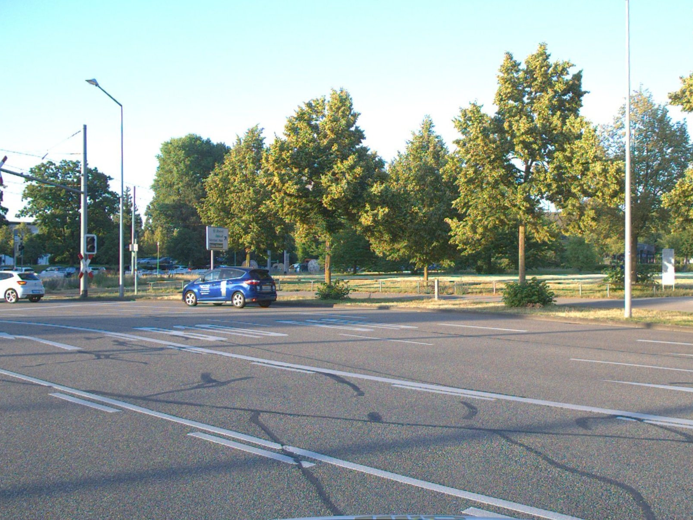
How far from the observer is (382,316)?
23181 millimetres

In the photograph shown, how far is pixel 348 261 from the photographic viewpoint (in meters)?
78.8

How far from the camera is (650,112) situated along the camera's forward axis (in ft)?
102

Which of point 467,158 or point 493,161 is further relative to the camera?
point 467,158

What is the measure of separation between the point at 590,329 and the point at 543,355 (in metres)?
6.61

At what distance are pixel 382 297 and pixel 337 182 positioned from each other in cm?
606

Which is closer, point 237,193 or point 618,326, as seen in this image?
point 618,326

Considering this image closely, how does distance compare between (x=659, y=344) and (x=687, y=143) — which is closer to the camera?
(x=659, y=344)

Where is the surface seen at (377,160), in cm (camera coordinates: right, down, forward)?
(145, -447, 3286)

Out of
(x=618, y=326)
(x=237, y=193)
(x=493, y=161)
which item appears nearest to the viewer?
(x=618, y=326)

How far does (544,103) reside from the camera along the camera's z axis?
24.8 m

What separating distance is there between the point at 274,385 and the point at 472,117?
17.4 meters

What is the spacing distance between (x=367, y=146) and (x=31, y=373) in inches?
969

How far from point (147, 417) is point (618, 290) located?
29.0 metres

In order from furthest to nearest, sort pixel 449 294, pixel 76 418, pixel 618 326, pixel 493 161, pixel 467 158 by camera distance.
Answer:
1. pixel 449 294
2. pixel 467 158
3. pixel 493 161
4. pixel 618 326
5. pixel 76 418

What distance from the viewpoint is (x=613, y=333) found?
17400 mm

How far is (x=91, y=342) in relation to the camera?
14.5 metres

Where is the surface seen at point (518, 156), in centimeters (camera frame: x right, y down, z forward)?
(598, -344, 2410)

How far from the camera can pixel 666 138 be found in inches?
1176

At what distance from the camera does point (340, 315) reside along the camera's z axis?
23794 millimetres

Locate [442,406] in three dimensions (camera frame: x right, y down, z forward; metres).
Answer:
(1.09, 1.59, 7.95)

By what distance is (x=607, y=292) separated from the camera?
32.5 m

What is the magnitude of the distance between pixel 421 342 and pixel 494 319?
316 inches
